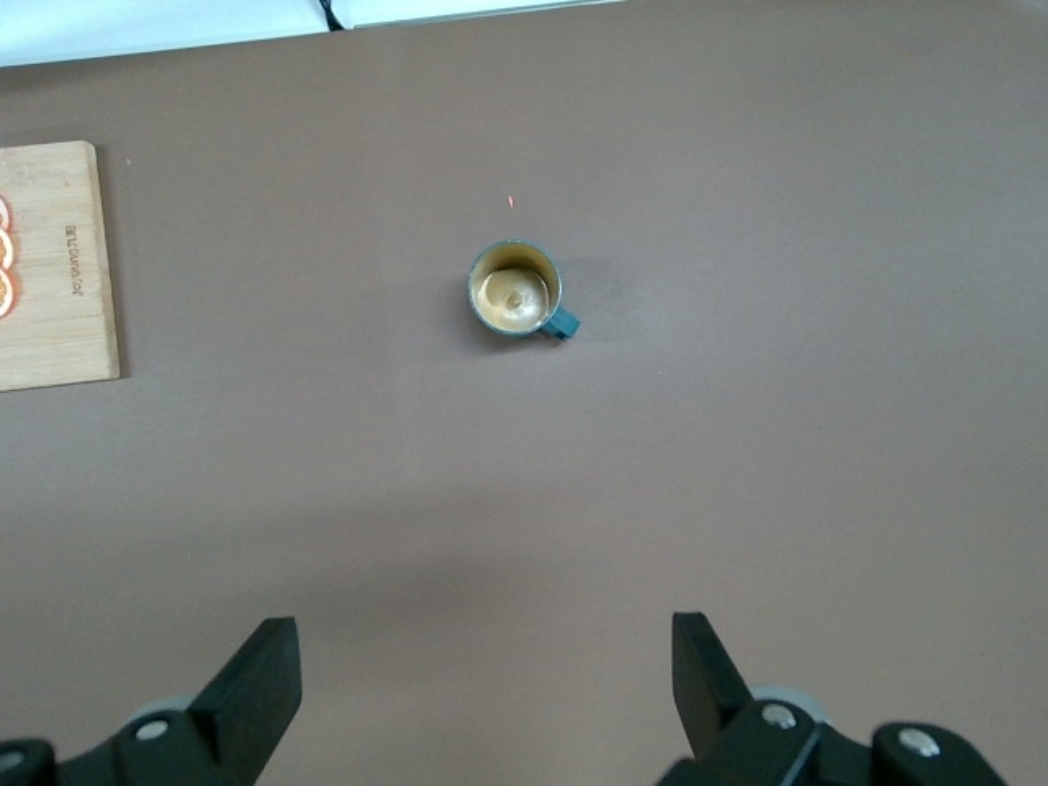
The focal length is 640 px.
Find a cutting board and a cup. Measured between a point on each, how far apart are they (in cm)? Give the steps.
Cutting board: at (56, 295), depth ≈ 61.8 cm
Cup: at (514, 279), depth ≈ 64.0 cm
Offset across the image ≈ 45.2 cm
Depth offset = 64.0 - 61.8 = 2.2 cm
Total distance = √(offset across the image² + depth offset²) = √(45.2² + 2.2²) = 45.3 cm
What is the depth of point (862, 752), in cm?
10.2
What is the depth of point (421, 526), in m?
0.647
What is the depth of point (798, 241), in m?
0.647
